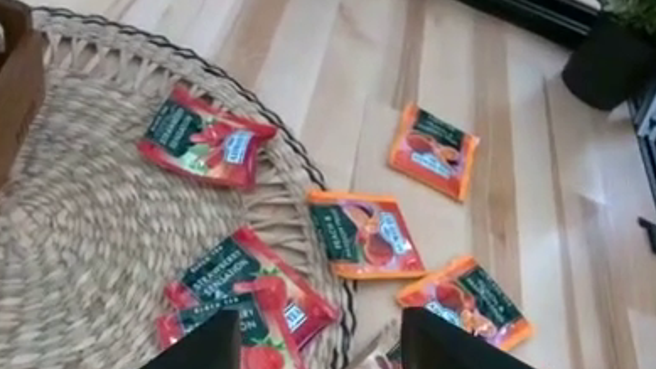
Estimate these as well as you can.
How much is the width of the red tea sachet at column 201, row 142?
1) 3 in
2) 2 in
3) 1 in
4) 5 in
1
